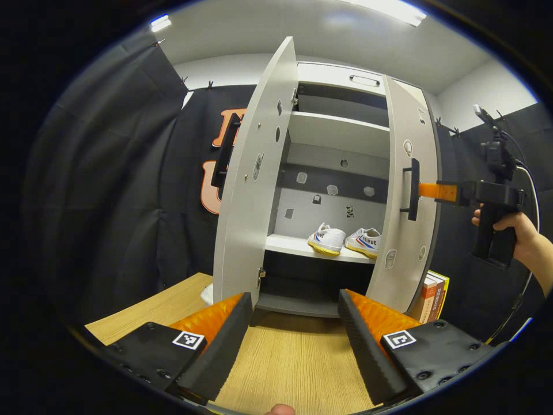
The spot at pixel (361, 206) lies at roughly 70 centimeters from the camera.
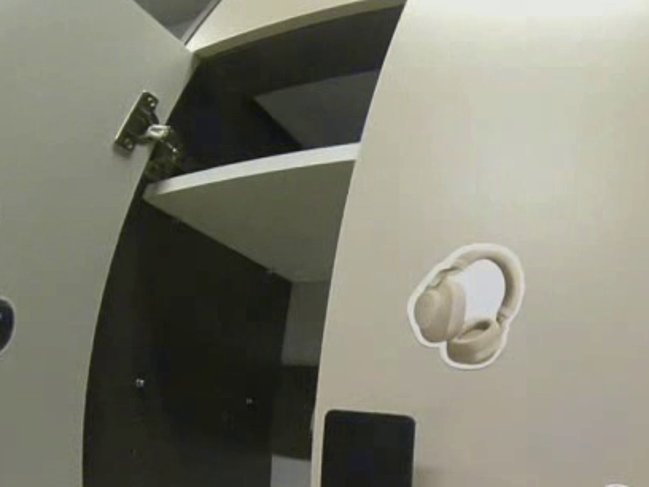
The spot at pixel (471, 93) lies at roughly 26 centimeters from the camera.
